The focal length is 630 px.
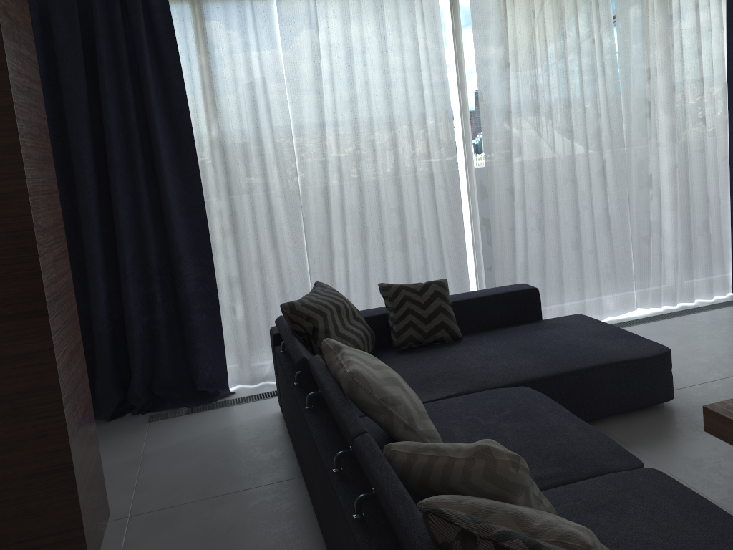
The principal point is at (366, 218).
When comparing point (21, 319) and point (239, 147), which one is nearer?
point (21, 319)

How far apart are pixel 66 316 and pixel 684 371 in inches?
126

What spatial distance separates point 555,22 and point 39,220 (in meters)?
3.56

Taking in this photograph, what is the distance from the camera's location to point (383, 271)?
426 cm

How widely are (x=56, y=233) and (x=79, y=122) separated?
138 cm

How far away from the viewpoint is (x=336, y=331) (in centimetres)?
312

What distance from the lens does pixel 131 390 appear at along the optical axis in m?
3.81

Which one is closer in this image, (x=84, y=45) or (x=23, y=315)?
(x=23, y=315)

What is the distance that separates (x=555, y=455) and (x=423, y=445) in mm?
718

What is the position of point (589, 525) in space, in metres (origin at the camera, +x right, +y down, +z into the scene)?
(0.63, 0.86, 1.77)

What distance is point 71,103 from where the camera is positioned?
3.61 metres

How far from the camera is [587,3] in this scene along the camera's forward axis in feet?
14.5

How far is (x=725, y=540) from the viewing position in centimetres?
165

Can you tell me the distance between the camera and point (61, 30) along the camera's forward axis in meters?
3.59

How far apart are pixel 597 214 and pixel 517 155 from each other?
2.58 feet

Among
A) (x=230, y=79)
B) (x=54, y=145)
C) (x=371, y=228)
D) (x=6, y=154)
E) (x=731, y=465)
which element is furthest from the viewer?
(x=371, y=228)

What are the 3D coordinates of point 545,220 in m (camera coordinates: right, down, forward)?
(1.27, 0.01, 4.49)

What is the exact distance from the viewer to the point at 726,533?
5.51 ft

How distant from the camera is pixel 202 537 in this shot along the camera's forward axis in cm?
248

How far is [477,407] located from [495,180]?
2.10 meters

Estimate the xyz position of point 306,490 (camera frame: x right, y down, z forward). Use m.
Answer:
(-0.26, 1.18, 2.74)

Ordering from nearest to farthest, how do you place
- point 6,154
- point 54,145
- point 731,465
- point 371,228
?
point 6,154 < point 731,465 < point 54,145 < point 371,228

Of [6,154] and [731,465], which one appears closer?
[6,154]
